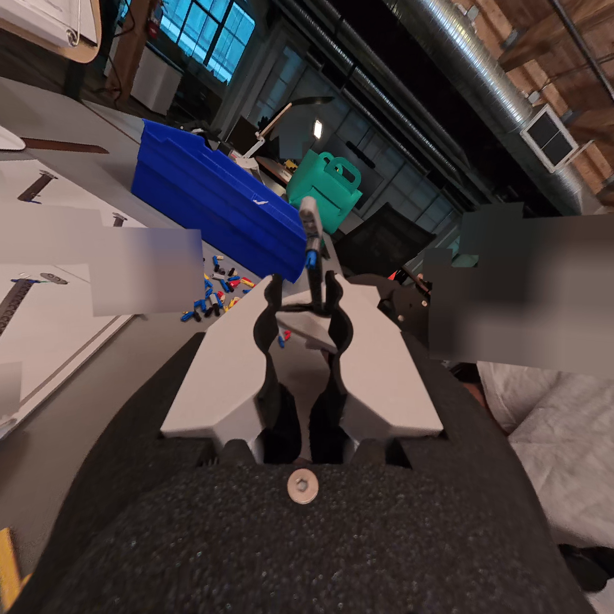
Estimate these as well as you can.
> What's the depth of the point at (505, 163) in this frame?
~4.29 m
> In terms of distance from the camera, by what margin does the point at (328, 12) exceed the point at (347, 167)?
~2.86 m
> Using depth, how far is the point at (303, 181) from the point at (328, 12)?
~4.97 m
> I need the actual distance from the point at (150, 60) to the point at (505, 163), not the on-screen one.
~5.80 m
> How far does the camera sit from the point at (534, 133)?
~2.91 m
> Say the depth of the point at (264, 325).
~0.10 m
> For the log: distance between the point at (347, 167) and the point at (264, 325)?
~1.33 m
> Give the depth of the point at (303, 181) relative to the camera.
~1.24 m
